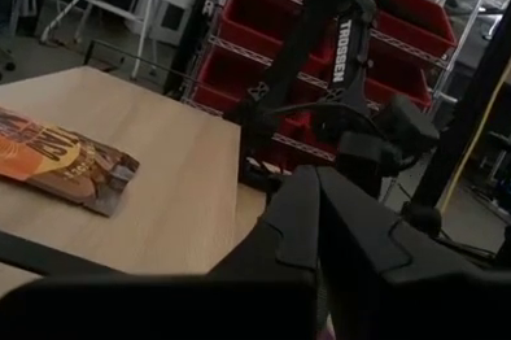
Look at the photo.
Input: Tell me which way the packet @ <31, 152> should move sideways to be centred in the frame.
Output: Right
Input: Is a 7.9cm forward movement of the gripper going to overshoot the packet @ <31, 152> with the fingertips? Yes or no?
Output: No
